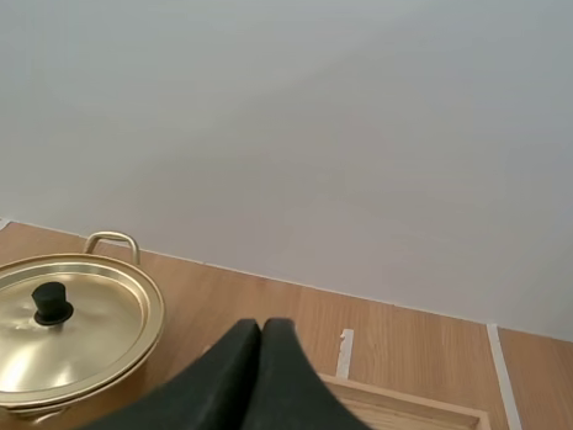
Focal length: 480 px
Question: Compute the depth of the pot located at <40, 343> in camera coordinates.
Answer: approximately 36.1 centimetres

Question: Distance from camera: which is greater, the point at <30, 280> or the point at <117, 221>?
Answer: the point at <117, 221>

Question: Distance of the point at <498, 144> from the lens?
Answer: approximately 44.2 centimetres

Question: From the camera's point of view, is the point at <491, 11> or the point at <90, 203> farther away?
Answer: the point at <90, 203>

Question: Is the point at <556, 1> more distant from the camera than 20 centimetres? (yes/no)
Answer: yes

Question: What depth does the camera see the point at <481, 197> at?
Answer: approximately 47.2 centimetres

